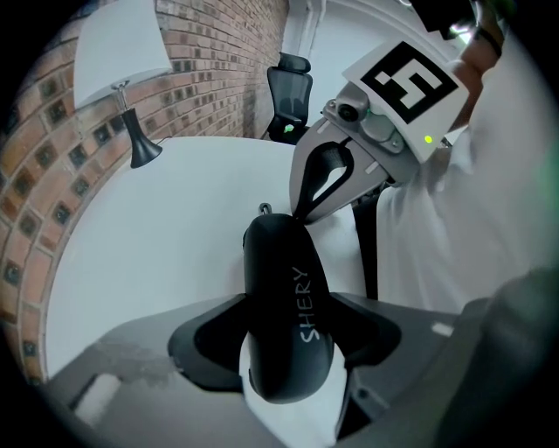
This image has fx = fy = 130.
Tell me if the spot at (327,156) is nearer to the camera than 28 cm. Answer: yes
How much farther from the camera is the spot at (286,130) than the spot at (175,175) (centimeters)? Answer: 75.9 cm
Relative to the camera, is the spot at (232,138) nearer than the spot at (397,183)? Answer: no
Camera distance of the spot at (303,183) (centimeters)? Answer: 13.4 cm
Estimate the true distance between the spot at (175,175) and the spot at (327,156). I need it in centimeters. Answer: 26.6 cm
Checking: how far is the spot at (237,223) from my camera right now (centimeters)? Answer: 16.9 cm
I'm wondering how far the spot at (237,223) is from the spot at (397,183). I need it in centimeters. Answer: 17.8 cm
